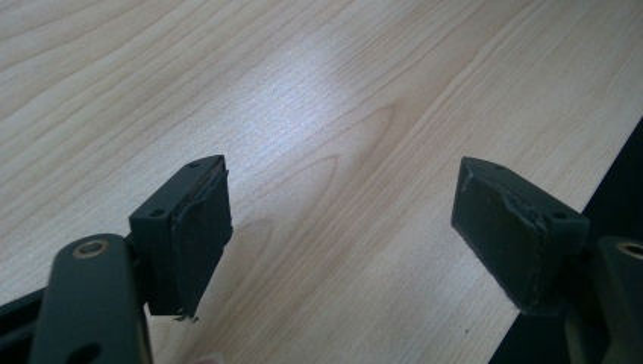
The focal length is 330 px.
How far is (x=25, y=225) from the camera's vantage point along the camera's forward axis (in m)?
0.116

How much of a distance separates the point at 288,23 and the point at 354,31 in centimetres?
3.3

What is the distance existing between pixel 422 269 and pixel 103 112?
14.5 centimetres

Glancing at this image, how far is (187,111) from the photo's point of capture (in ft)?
0.454

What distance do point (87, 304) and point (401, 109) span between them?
0.140 meters

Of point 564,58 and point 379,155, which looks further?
point 564,58

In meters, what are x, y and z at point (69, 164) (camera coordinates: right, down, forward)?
(-0.096, -0.006, 0.124)

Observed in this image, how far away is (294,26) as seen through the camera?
0.161m

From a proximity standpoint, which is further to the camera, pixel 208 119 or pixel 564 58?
pixel 564 58

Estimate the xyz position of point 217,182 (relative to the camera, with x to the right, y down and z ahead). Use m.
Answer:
(-0.028, 0.000, 0.089)

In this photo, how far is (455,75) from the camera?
0.169 m

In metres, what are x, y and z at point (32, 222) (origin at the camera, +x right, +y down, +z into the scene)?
(-0.103, 0.015, 0.117)

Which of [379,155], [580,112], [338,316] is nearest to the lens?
[338,316]

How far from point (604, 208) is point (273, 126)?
16.5cm

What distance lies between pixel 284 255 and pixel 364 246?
3.3 centimetres

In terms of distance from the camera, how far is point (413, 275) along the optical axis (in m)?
0.134

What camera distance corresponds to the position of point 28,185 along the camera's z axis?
4.72 inches

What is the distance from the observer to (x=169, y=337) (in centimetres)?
11.3

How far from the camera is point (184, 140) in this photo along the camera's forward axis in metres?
0.135

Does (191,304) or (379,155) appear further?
(379,155)

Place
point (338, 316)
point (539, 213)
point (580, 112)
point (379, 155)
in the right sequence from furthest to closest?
point (580, 112) > point (379, 155) > point (338, 316) > point (539, 213)

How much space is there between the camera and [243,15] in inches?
6.20
